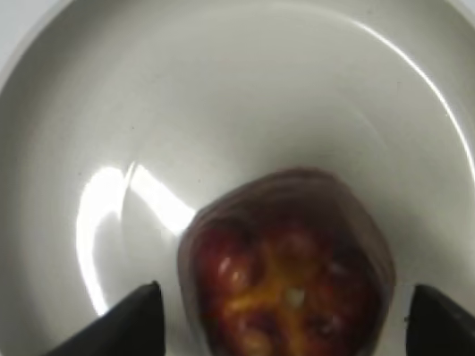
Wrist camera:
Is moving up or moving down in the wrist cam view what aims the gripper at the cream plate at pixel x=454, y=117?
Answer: up
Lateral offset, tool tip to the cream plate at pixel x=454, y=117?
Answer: right 7.3 centimetres
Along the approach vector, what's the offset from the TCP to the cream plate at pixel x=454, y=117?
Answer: 8.9 centimetres
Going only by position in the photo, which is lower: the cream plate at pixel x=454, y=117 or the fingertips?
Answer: the fingertips
